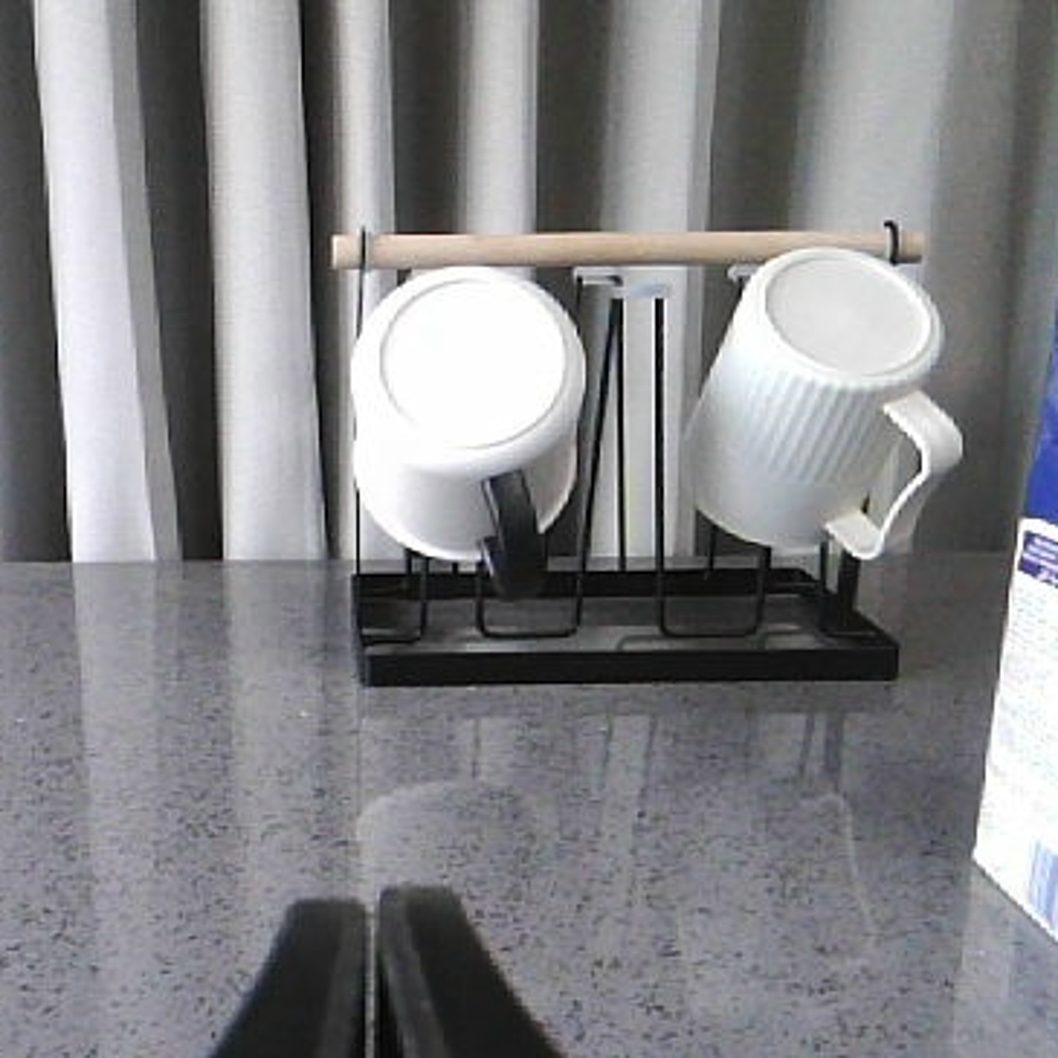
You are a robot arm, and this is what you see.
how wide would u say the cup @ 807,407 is 9.6 centimetres
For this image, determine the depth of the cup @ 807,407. 52.6 centimetres
